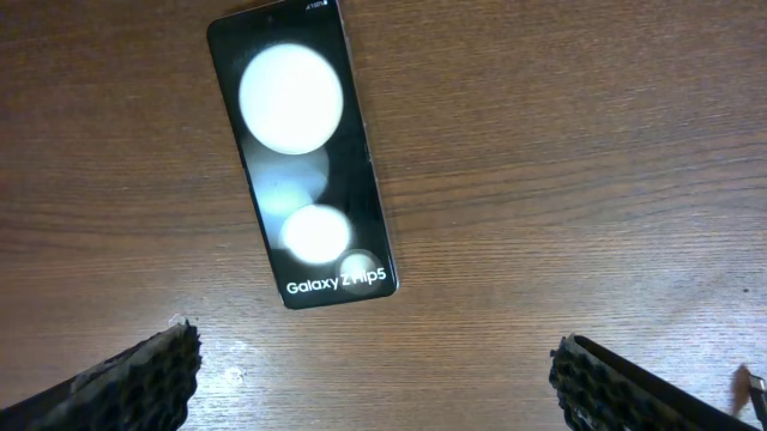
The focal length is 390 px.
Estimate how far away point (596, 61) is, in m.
0.191
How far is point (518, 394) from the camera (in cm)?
23.6
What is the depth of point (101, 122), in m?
0.223
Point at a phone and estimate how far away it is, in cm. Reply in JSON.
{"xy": [278, 43], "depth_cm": 19.5}
